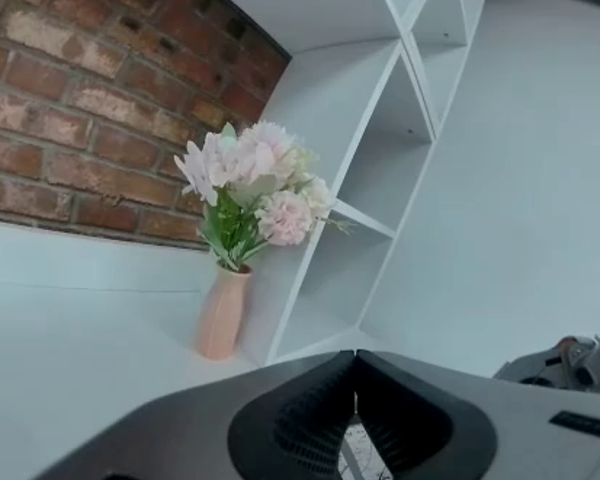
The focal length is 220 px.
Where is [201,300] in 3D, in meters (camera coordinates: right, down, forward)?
(-0.194, 0.115, 0.420)

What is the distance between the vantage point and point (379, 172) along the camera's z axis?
0.497 m

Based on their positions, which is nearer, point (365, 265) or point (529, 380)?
point (529, 380)

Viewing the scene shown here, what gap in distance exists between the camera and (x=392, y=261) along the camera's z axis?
499mm

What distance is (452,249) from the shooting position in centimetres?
45.4

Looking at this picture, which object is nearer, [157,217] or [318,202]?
[318,202]

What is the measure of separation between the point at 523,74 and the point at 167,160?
105.1 centimetres

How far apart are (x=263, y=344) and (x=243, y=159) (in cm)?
24.2

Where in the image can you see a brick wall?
[42, 112]

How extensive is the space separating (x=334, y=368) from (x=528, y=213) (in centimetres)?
67.3

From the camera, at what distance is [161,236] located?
43.7cm

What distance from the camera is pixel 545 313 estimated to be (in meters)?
0.341

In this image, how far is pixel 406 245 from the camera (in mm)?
494

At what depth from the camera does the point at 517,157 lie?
1.337ft

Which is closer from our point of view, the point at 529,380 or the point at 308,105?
the point at 529,380

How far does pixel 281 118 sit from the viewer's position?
34.1 centimetres

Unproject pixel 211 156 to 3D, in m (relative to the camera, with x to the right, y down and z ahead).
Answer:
(-0.072, -0.065, 0.171)

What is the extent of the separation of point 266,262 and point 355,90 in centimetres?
26.3
